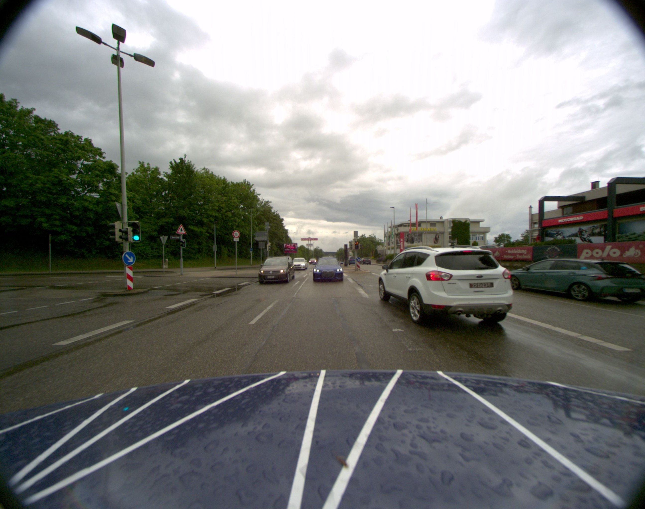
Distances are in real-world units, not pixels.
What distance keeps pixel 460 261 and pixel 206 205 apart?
1438 inches

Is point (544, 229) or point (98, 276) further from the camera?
point (544, 229)

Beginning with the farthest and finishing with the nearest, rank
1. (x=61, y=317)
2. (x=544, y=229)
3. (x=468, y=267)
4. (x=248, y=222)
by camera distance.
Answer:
(x=248, y=222) > (x=544, y=229) > (x=61, y=317) > (x=468, y=267)

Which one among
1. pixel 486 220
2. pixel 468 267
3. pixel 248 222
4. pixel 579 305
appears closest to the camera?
pixel 468 267

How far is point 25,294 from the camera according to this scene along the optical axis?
9963 mm

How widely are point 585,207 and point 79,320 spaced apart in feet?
161

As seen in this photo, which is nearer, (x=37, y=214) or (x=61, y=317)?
(x=61, y=317)

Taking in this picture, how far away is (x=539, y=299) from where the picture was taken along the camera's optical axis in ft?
27.5

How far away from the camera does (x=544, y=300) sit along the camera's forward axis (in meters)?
8.32

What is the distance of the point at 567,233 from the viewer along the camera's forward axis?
27.6 metres

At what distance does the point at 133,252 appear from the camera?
27.1 meters

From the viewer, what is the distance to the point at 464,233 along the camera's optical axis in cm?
6492

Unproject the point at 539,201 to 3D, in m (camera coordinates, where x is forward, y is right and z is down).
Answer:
(30.74, 29.23, -7.55)

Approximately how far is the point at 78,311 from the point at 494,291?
11.4 meters

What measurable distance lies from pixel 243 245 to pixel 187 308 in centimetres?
4138

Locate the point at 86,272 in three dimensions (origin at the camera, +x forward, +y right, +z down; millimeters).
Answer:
(19849, -20775, 1375)

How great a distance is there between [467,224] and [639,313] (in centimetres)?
6776

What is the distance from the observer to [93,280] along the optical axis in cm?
1467

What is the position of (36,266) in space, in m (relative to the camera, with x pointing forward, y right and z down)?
(21.20, -26.84, 0.87)

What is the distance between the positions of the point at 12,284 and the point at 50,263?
45.5 feet

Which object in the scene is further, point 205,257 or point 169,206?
point 205,257

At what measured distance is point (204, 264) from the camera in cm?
3514

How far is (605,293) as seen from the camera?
689cm
